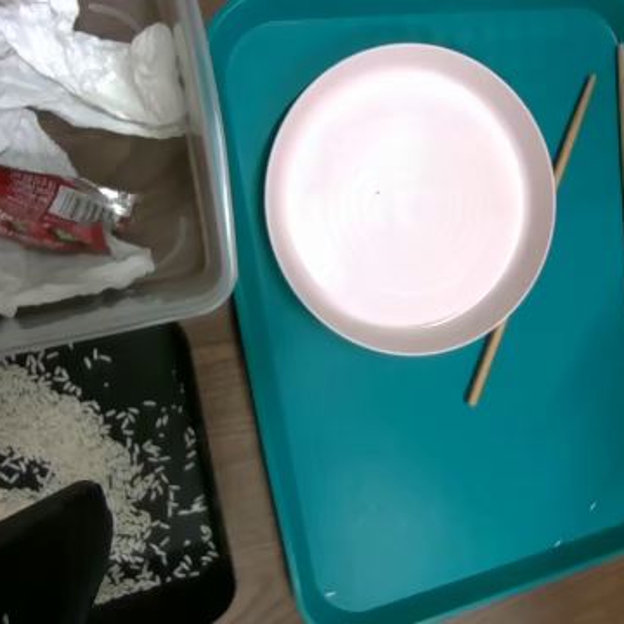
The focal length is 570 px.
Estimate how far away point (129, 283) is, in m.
0.304
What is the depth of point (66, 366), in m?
0.316
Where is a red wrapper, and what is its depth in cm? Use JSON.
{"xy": [51, 210], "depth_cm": 28.0}
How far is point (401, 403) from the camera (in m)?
0.374
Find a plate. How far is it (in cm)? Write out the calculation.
Position in the image: (411, 191)
Edge pixels: (410, 44), (410, 354)
Size in pixels = 354 - 44 = 310 px
Actual size: about 18.8 cm
Distance from the camera = focal length * actual size / size in pixels = 570 * 18.8 / 310 = 34.6 cm
